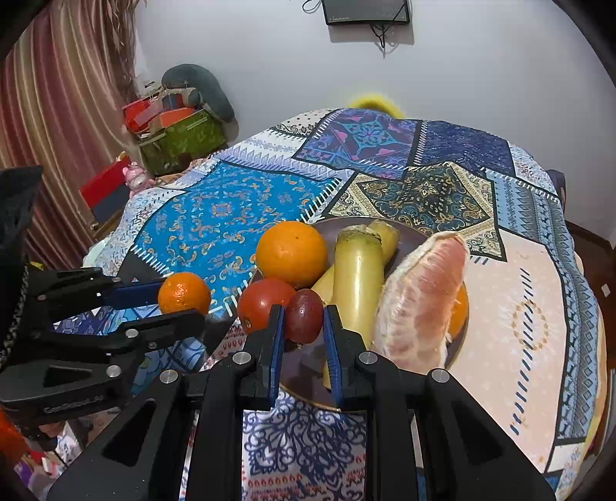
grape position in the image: x=303, y=315
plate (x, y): x=419, y=235
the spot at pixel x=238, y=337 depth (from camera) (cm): 19.5
